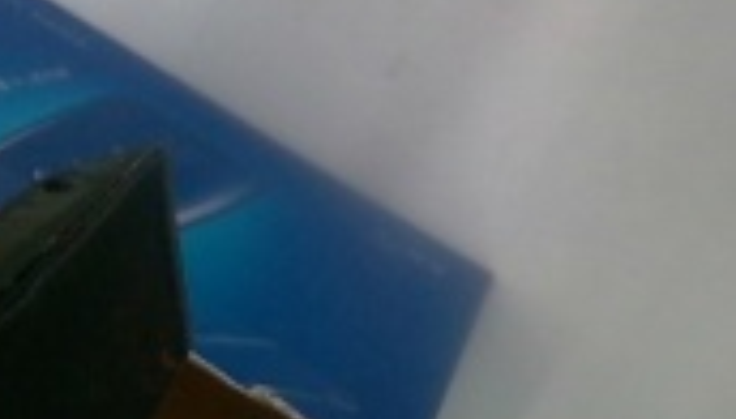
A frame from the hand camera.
Camera distance of the spot at pixel (x=130, y=10), in inches? Digits only. 15.9
Along the viewing direction, how far away is the spot at pixel (x=622, y=57), in inches? Digits only. 14.1
Quick one: depth of the spot at pixel (x=635, y=53), in inches? Digits only. 14.0
What distance is the spot at pixel (x=353, y=254) from the camera at, in inches? Digits only. 13.5
distance camera the spot at pixel (x=117, y=23)
(Unit: inches) Digits only. 16.0
